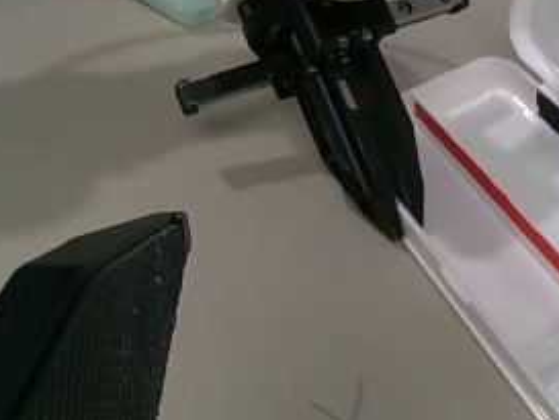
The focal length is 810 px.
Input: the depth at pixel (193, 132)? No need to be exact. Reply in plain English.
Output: Roughly 360 mm from the viewpoint.
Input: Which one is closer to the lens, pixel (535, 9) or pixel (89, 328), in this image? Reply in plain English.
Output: Pixel (89, 328).
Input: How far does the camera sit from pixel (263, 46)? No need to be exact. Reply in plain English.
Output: Pixel (263, 46) sits about 323 mm away.
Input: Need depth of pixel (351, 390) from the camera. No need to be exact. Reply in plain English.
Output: 268 mm or so.
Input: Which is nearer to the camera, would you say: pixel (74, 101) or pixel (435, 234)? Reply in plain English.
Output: It looks like pixel (435, 234) is nearer.
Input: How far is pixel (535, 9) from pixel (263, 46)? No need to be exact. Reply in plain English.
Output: Somewhere around 135 mm.
